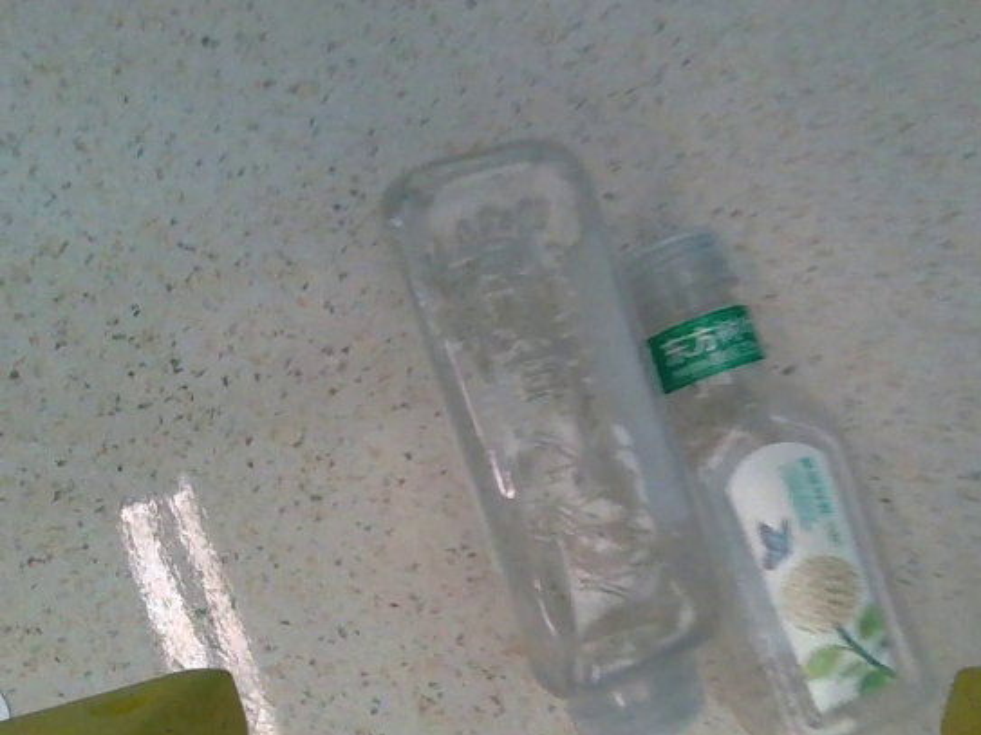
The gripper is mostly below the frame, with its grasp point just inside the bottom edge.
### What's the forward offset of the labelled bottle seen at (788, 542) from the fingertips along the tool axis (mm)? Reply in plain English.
Only counting the approach direction, the labelled bottle seen at (788, 542) is forward of the fingertip plane by 102 mm.

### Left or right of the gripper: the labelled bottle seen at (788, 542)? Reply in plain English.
Measured against the claw, the labelled bottle seen at (788, 542) lies right.

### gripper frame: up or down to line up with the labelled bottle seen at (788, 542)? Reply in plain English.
To aim directly at the labelled bottle seen at (788, 542), the end effector must shift, in its own frame, down.

